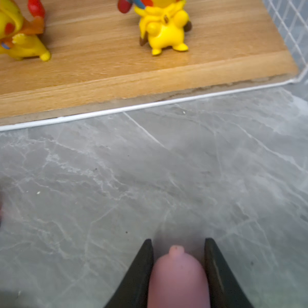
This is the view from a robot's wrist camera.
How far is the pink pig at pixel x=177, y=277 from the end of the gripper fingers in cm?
1.5 cm
